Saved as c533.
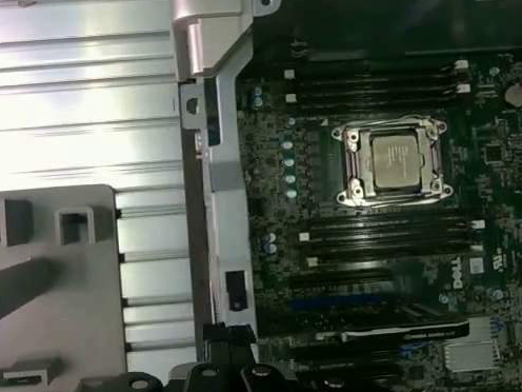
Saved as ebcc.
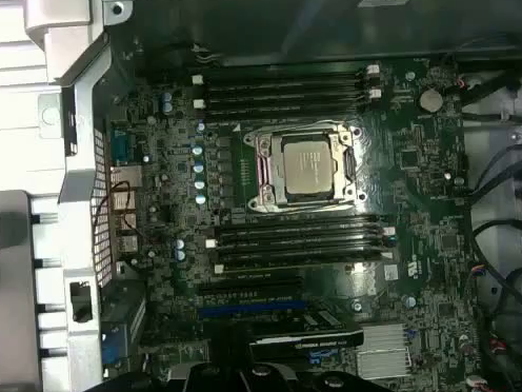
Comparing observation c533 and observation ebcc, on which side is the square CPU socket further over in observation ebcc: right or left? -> left
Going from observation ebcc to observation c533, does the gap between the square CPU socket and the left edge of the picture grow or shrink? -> grow
